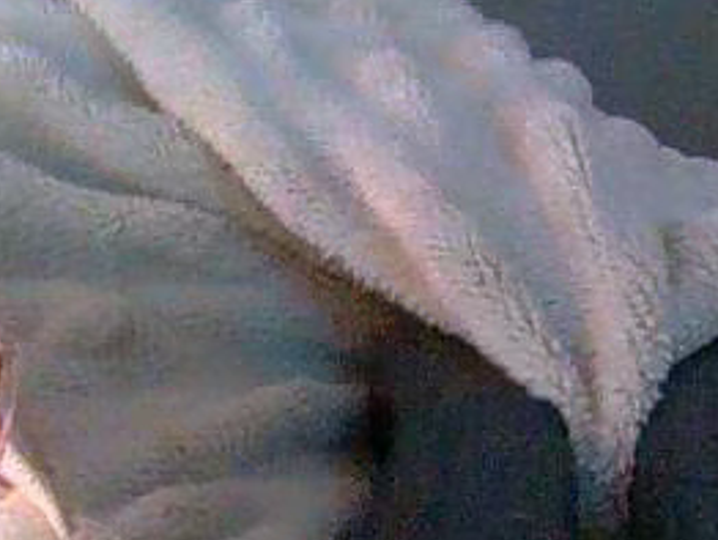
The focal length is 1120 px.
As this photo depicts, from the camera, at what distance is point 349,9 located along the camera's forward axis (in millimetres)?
132

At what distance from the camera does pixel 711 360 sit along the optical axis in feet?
0.270

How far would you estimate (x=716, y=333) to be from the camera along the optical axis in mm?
87

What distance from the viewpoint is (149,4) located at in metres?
0.122

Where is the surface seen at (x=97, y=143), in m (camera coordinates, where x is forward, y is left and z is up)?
(0.114, 0.026, 0.012)

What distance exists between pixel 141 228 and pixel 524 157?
0.036 meters

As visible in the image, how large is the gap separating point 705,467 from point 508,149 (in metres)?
0.045

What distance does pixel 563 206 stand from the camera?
0.313 ft

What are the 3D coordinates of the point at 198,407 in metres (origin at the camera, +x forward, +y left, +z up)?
(0.089, 0.012, -0.011)

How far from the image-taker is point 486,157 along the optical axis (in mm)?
103

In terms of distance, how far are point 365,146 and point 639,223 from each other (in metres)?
0.026

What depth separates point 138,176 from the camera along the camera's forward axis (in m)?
0.112

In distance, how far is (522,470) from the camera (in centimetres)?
7.0

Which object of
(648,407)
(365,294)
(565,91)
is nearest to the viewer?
(648,407)

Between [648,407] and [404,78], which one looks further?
[404,78]

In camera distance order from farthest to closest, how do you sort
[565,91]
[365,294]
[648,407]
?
[565,91], [365,294], [648,407]

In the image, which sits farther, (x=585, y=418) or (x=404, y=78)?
(x=404, y=78)

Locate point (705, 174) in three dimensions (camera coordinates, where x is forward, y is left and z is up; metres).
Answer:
(0.116, -0.037, 0.010)

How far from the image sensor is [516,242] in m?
0.091

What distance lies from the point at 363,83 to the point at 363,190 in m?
0.019

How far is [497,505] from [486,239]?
29 mm

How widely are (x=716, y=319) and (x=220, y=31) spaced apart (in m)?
0.063

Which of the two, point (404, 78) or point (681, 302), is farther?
point (404, 78)
